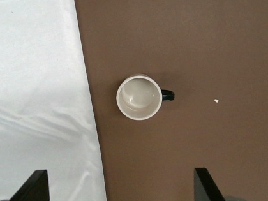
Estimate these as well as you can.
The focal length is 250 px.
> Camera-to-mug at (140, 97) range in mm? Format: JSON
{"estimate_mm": 598}
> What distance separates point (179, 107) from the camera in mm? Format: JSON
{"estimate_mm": 605}
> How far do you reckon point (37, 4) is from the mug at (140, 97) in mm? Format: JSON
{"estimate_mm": 322}
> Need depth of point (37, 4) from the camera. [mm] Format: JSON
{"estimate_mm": 556}
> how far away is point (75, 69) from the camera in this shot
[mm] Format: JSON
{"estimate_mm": 587}
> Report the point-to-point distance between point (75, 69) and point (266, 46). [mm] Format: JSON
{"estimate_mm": 461}
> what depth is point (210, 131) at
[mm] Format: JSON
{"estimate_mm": 617}
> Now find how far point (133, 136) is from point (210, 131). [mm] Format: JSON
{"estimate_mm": 192}
